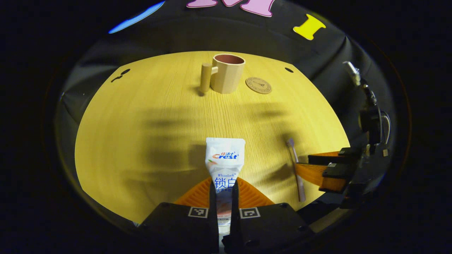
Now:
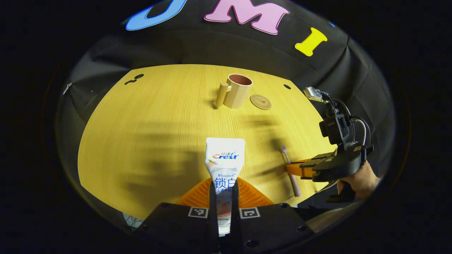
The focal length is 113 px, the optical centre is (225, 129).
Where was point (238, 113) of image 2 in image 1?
[230, 99]
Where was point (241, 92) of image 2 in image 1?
[232, 73]
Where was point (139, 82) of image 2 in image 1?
[125, 77]
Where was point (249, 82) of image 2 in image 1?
[241, 61]
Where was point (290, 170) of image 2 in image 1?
[297, 167]
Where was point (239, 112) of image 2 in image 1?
[231, 98]
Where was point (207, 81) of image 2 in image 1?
[195, 68]
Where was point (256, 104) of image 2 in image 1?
[253, 88]
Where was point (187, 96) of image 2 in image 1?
[171, 85]
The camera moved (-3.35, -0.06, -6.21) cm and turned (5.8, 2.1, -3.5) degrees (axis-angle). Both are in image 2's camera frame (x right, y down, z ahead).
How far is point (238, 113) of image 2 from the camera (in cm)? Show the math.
Match in image 1: (230, 99)
Lens distortion: too large to triangulate
Depth ≈ 35.0 cm
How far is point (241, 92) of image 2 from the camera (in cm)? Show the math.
Match in image 1: (232, 73)
Lens distortion: too large to triangulate
Depth ≈ 31.0 cm
